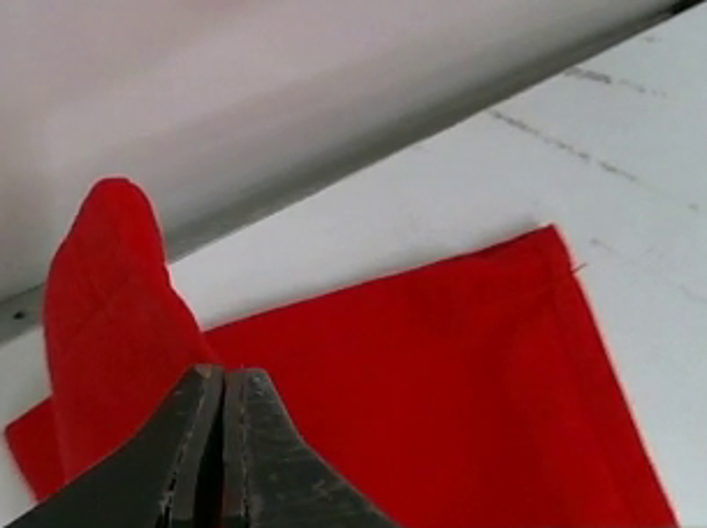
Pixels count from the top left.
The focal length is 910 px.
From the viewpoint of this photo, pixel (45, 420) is 11.3 in away.
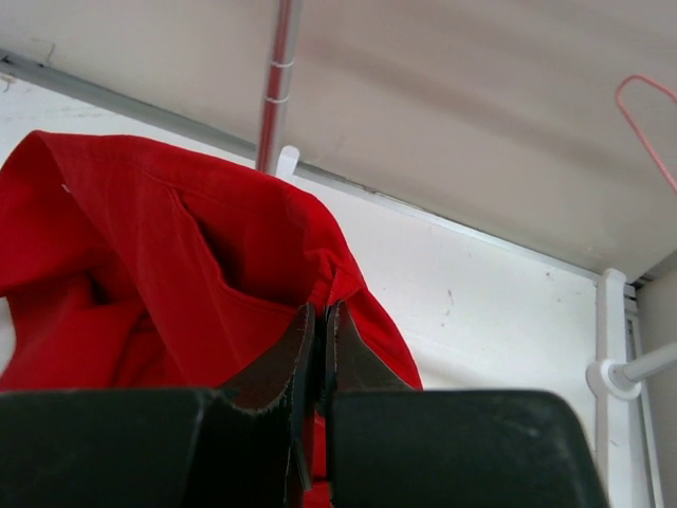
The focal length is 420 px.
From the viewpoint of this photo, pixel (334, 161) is 26.9 in away.
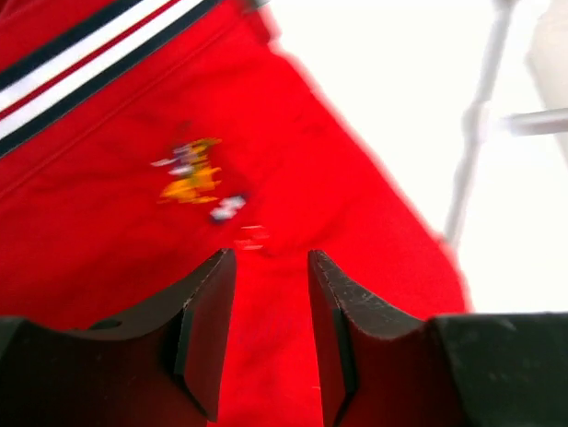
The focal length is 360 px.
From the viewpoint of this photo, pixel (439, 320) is 1.3 in away.
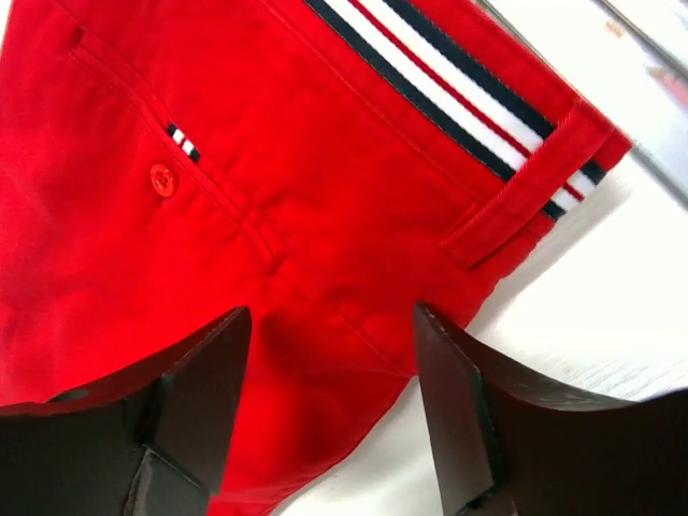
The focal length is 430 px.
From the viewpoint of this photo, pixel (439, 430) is 4.5 in away.
